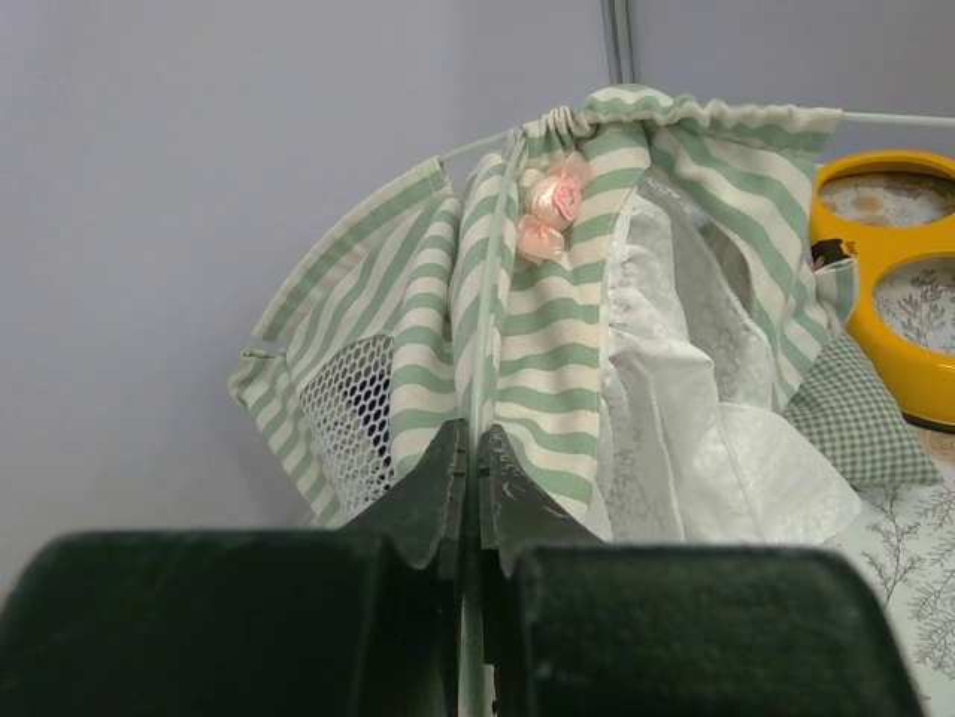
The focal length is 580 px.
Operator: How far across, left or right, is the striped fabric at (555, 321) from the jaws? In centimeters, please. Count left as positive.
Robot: -2.8
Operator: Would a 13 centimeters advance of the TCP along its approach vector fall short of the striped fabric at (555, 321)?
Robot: nope
